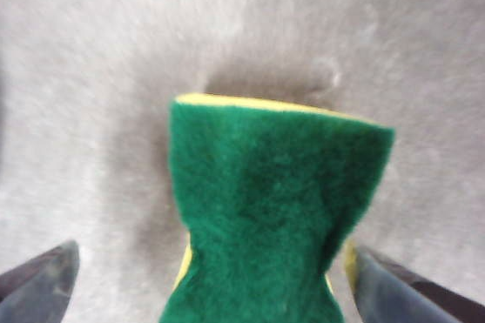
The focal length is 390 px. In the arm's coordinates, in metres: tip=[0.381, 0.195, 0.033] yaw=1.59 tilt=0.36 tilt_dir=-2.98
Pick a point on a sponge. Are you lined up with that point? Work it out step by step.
Sponge: at (272, 229)
Spot straight below the gripper: (212, 250)
Gap right in the image ~ 0.019 m
Gap up in the image ~ 0.010 m
Image right, in the arm's axes = (cos(yaw), sin(yaw)) = (cos(1.59), sin(1.59)) = (-0.019, 1.000)
Image up, in the arm's axes = (-sin(yaw), cos(yaw)) = (-1.000, -0.019)
Move = gap right * image right + gap up * image up = 0.019 * (-0.019, 1.000) + 0.010 * (-1.000, -0.019) = (-0.010, 0.019) m
Target = tip + move = (0.381, 0.195) + (-0.010, 0.019) = (0.371, 0.214) m
Length of the move = sqrt((-0.010)**2 + 0.019**2) = 0.021 m
Lined up (within 0.02 m)? 0.021 >= 0.02, so no
